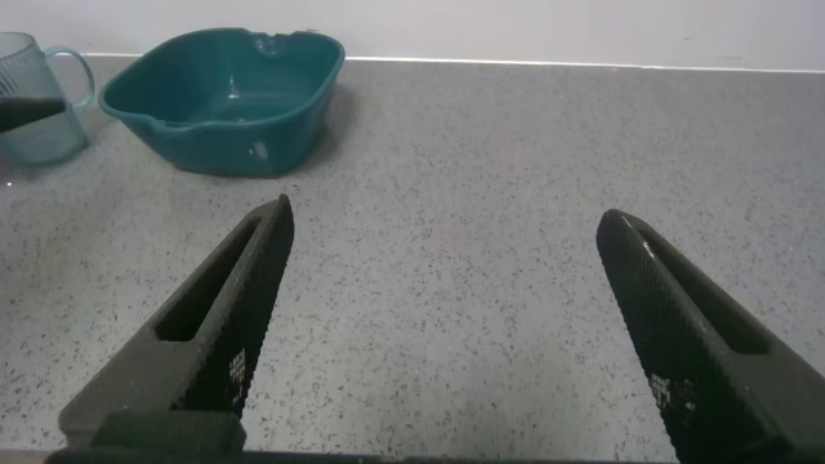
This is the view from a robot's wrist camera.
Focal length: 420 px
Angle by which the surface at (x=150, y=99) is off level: 78°
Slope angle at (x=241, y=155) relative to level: 68°
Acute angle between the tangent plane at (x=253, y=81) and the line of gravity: 24°
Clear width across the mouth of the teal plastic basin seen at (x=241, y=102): 21 cm
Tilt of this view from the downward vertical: 45°
